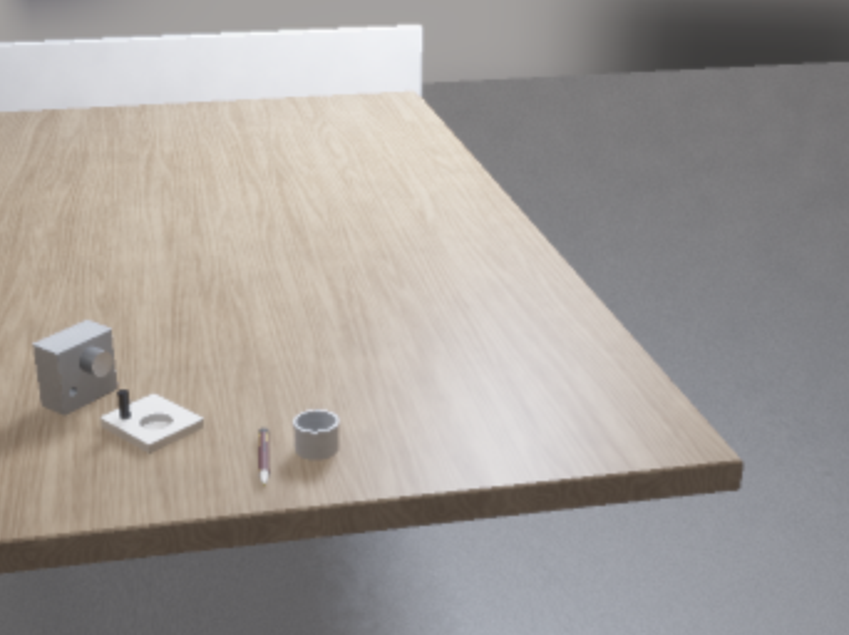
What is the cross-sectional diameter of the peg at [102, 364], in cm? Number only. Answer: 2.4
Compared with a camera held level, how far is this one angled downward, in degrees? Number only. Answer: 25
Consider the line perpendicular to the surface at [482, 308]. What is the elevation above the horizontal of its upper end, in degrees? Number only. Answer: 90
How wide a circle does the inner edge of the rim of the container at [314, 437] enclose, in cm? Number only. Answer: 3.4
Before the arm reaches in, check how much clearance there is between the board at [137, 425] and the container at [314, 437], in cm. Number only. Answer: 8.8
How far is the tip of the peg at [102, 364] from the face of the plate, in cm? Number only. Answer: 1.7
